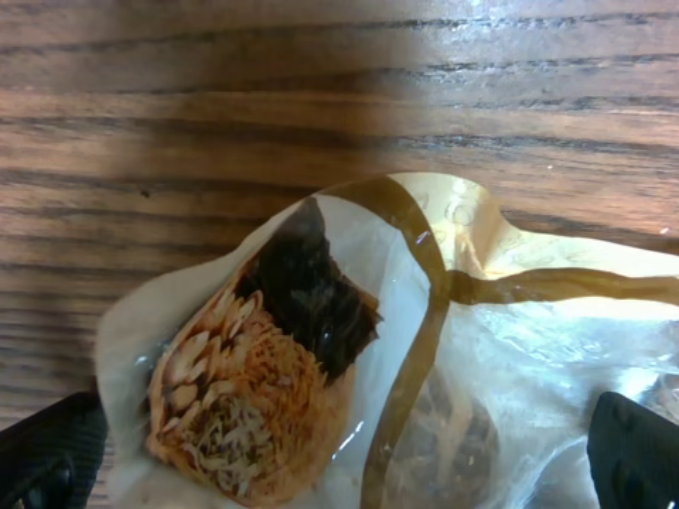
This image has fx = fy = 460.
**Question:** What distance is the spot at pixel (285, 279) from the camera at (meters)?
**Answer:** I'd estimate 0.069 m.

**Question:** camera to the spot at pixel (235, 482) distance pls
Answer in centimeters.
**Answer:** Its depth is about 6.8 cm.

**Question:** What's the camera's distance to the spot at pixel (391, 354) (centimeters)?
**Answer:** 7.4 cm.

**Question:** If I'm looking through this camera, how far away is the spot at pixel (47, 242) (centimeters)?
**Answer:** It's about 8.4 cm away.

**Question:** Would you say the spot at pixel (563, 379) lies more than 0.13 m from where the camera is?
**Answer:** No.

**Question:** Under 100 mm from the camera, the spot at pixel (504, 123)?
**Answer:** Yes.

